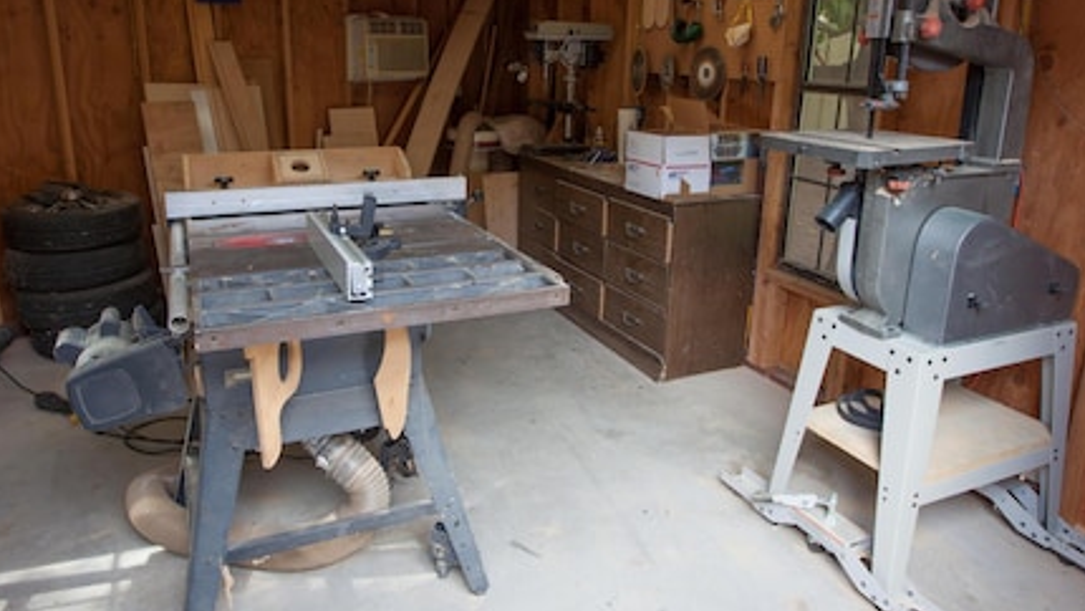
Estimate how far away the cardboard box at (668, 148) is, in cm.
305.3
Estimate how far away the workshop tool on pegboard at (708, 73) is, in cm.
339.3
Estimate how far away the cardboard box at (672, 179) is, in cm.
309.4
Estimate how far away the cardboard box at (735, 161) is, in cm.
314.8
